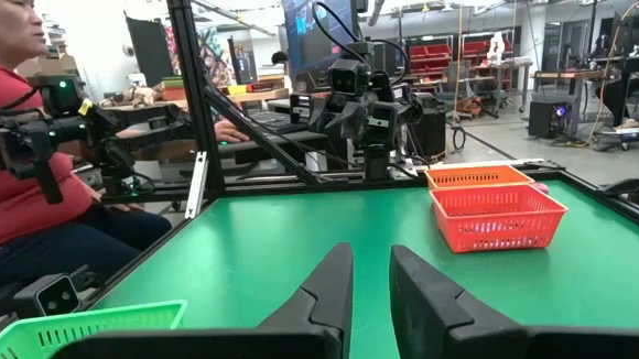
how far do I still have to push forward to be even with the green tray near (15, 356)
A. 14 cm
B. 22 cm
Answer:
A.
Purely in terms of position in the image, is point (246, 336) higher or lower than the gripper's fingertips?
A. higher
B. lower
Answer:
B.
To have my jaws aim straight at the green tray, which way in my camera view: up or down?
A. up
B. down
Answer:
B.
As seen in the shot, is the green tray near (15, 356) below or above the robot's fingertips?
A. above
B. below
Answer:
B.
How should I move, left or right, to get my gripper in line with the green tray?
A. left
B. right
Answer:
A.
